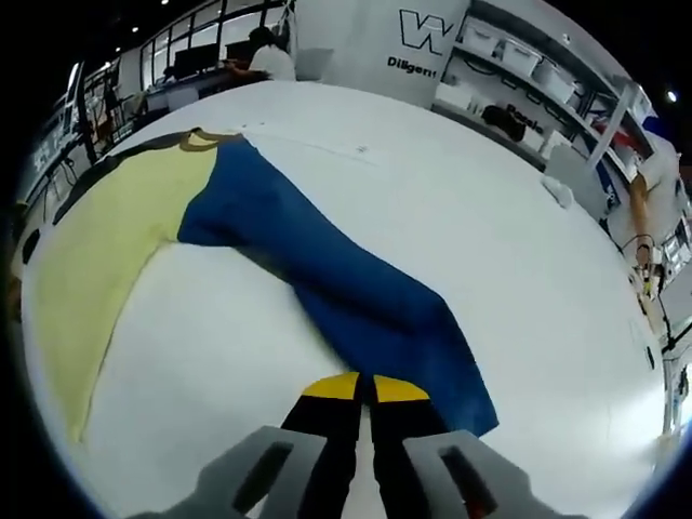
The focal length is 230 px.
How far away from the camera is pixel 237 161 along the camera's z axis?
23.5 centimetres

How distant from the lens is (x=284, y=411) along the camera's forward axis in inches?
4.31

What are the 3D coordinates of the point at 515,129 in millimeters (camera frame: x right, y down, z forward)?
(1226, -1107, 1211)

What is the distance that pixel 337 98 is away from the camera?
20.61 inches

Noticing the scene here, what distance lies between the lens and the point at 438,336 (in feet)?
0.45

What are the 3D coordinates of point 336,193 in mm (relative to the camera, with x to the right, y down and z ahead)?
(-23, -83, 232)

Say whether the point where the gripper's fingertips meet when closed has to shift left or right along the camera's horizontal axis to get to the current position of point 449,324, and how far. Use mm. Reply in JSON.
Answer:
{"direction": "right", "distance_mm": 49}

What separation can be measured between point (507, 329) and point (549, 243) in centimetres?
24.3

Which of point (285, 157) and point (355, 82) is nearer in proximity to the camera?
point (285, 157)

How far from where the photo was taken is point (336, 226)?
20.2 centimetres

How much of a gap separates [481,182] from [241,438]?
458 millimetres

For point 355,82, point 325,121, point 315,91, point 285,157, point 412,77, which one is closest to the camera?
point 285,157

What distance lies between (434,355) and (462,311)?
0.196ft

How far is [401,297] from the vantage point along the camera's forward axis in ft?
0.49

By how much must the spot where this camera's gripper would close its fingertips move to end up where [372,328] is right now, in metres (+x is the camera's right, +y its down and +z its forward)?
(-0.002, -0.019, 0.014)

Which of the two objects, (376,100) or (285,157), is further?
(376,100)

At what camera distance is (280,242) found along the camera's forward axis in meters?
0.16

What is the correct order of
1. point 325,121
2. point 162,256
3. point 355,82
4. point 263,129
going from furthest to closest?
point 355,82 > point 325,121 > point 263,129 > point 162,256

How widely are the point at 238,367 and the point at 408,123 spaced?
0.58 meters

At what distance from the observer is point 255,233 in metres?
0.17

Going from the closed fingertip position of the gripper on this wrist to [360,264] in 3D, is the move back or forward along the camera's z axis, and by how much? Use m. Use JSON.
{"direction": "forward", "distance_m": 0.036}

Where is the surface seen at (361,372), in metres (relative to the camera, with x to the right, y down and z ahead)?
(0.002, 0.059, 0.123)

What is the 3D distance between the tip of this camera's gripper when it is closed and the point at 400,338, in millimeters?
22

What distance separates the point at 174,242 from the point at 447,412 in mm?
252

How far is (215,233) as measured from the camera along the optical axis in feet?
0.55

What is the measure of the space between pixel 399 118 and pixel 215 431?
0.65m
